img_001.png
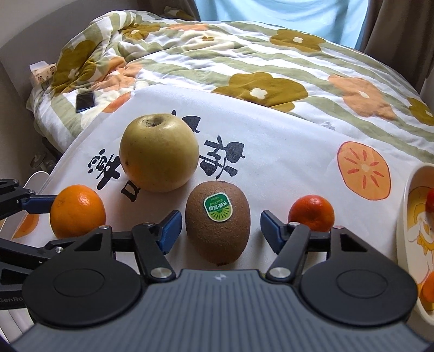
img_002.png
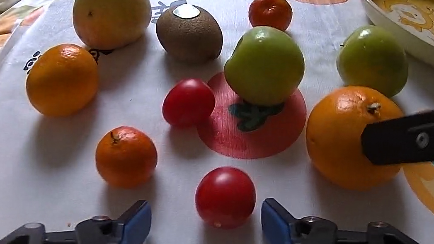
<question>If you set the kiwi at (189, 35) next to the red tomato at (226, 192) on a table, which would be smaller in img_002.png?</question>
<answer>red tomato</answer>
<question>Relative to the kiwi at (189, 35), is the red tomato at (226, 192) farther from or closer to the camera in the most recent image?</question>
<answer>closer</answer>
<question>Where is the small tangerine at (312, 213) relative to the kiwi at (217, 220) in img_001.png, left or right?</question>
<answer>right</answer>
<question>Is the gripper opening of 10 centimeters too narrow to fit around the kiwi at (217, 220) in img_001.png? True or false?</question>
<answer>False</answer>
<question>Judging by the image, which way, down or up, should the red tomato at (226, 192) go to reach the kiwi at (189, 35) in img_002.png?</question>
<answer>up</answer>
